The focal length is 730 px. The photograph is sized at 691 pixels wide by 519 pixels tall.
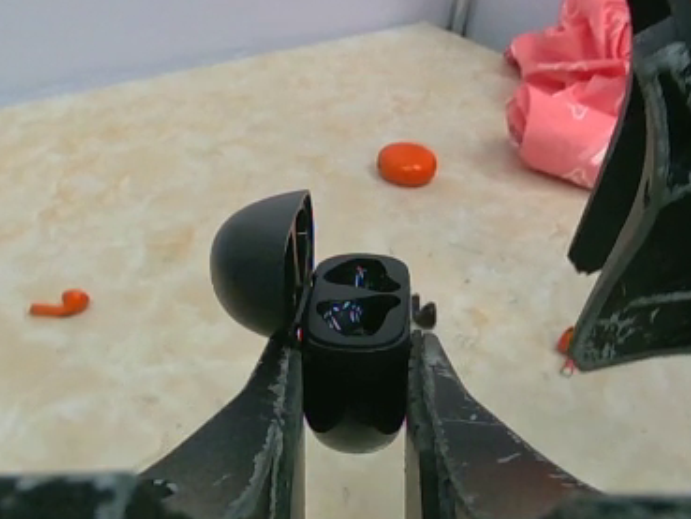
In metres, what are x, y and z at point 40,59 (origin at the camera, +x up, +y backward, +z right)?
(0.175, -0.640, -0.267)

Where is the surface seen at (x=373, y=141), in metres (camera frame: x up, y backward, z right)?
(0.105, -0.654, 0.025)

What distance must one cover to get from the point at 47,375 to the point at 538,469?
14.08 inches

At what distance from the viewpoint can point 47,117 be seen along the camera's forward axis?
0.62 m

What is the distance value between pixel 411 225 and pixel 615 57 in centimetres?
27.4

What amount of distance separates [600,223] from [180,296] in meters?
0.26

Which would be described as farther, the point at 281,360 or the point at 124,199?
the point at 124,199

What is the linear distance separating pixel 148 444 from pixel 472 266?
258 mm

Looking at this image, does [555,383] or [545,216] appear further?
[545,216]

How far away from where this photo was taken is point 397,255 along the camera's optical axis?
51.5 centimetres

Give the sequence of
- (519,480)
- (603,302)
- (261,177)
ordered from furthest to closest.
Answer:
(261,177) > (603,302) > (519,480)

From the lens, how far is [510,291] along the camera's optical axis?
495mm

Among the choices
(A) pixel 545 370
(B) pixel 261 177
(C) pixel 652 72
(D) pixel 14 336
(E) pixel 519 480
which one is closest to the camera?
(E) pixel 519 480

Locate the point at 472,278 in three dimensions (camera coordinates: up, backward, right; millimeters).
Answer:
(-13, -502, 88)

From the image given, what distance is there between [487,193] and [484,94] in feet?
0.71

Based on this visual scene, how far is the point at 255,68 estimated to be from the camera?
2.500ft

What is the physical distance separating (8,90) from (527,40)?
1.737ft

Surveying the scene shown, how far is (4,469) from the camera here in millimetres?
339

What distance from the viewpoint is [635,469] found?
381 mm

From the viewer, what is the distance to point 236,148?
61.4 centimetres

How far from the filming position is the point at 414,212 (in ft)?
1.85

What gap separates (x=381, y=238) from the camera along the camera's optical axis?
0.53m

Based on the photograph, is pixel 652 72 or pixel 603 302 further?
pixel 603 302
